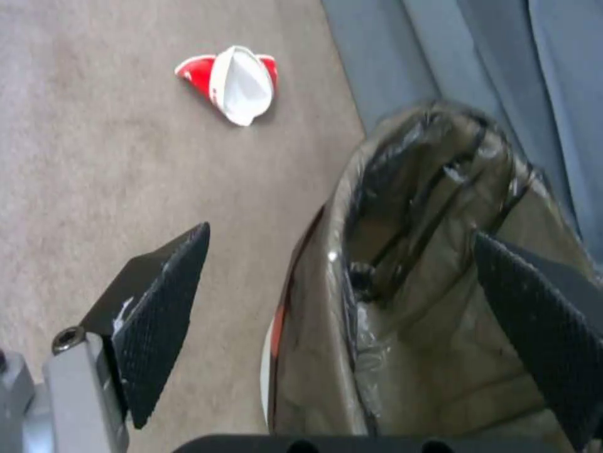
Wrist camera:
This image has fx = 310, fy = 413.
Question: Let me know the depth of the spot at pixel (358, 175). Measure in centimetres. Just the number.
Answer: 18.6

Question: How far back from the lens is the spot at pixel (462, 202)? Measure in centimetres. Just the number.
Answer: 27.5

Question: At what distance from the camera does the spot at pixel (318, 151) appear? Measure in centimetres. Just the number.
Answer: 52.4

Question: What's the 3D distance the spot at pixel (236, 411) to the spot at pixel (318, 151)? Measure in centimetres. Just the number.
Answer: 32.6

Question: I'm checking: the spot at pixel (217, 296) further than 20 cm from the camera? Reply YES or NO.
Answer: YES

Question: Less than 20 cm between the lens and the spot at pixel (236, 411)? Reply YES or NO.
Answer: NO

